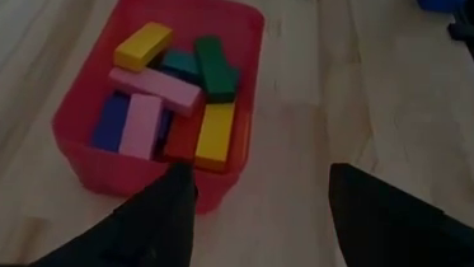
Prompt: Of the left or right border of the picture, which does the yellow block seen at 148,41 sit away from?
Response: Right

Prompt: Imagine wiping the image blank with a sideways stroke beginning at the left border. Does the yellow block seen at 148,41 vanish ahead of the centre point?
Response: Yes

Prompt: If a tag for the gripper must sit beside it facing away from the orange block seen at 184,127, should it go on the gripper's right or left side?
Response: Right

